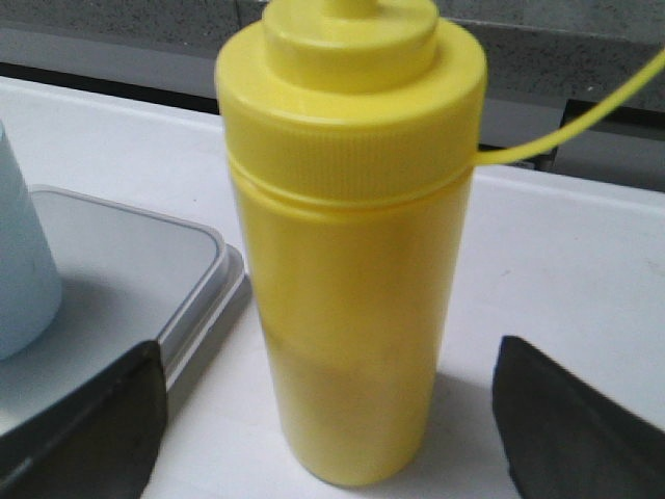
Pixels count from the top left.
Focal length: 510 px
1. The point at <71, 78> nearer to the lens than the point at <368, 268>? Yes or no?
No.
2. Which is farther away in this picture, the point at <411, 355> or the point at <562, 191>?
The point at <562, 191>.
3. Relative to the camera, is the point at <235, 280> farther off than the point at <448, 107>? Yes or no?
Yes.
